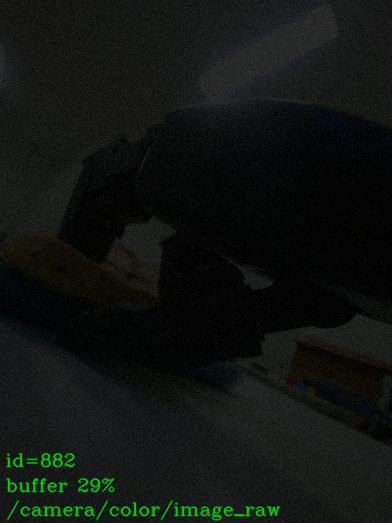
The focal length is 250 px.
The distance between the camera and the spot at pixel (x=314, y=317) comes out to seven centimetres.
